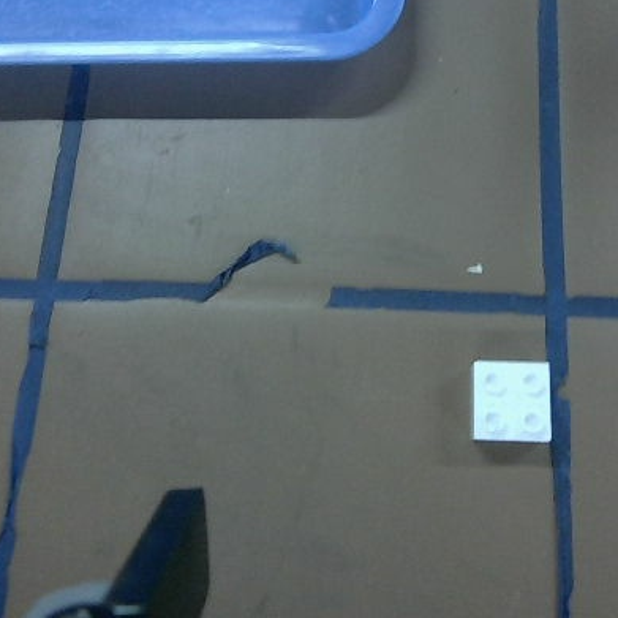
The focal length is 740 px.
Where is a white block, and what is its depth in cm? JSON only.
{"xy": [511, 388], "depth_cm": 30.4}
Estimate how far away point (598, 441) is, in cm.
31.7
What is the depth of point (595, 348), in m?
0.328
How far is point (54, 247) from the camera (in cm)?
35.0
